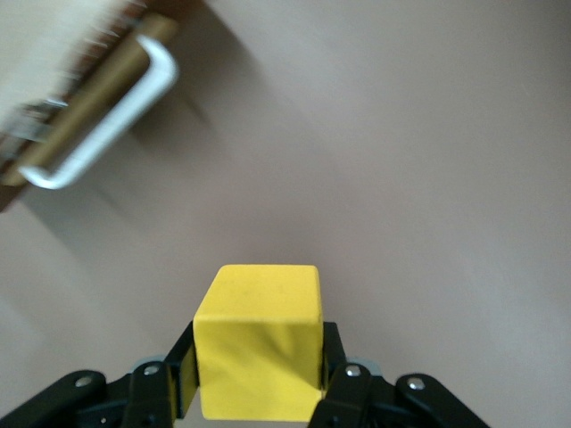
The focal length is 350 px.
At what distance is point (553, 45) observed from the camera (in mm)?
380

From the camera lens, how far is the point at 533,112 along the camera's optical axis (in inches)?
15.55

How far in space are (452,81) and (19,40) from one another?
44.0cm

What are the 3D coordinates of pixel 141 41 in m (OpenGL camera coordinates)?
(-0.115, 0.137, -0.269)

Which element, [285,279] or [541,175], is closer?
[285,279]

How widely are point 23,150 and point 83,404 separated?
275 mm

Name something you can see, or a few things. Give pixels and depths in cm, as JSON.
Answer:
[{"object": "yellow block", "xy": [259, 353], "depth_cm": 13.3}, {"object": "drawer", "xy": [53, 53], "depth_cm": 31.1}]

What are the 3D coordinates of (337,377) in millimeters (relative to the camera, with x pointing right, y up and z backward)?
(16, -53, -112)

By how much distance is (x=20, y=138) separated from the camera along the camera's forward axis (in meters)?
0.279

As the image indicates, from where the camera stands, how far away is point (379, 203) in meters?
0.429

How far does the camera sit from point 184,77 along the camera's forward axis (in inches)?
16.35

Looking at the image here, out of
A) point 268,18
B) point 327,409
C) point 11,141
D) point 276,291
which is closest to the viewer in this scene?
point 327,409

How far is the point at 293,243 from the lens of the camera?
0.447 metres

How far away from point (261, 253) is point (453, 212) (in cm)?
24.6

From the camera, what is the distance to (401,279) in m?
0.446

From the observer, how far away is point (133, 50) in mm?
270

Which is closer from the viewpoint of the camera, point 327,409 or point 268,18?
point 327,409

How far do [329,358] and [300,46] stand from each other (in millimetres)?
371
